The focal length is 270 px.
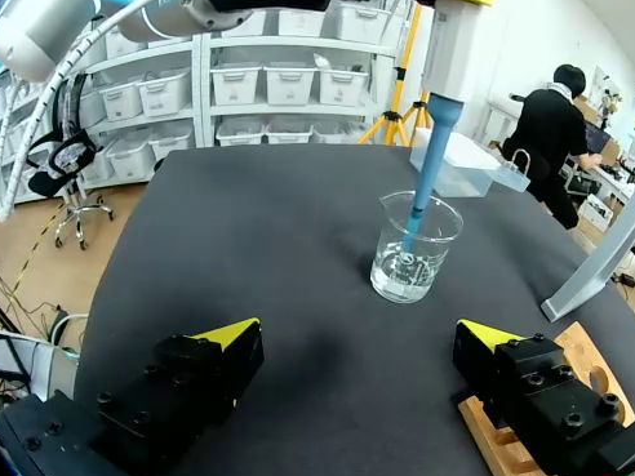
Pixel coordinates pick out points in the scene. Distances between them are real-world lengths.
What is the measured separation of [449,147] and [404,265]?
0.269 m

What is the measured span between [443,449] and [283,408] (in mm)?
115

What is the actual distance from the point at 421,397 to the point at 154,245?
296mm

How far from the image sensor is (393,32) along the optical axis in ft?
4.612

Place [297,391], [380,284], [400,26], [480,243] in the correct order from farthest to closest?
[400,26], [480,243], [380,284], [297,391]

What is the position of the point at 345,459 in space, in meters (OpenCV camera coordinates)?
(0.011, 0.144, 0.132)

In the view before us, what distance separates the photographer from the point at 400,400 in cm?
16.4

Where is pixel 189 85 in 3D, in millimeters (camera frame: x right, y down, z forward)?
(-837, -913, 1364)

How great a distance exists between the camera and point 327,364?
188mm

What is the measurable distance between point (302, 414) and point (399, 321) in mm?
112

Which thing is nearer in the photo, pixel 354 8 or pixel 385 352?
pixel 385 352

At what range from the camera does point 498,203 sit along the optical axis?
379 millimetres

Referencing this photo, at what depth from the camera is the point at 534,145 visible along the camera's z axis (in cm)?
97.7

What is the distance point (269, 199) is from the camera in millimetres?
341

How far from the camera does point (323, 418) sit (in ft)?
0.510

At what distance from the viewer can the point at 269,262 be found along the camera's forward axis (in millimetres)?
262

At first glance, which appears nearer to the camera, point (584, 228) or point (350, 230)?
point (350, 230)
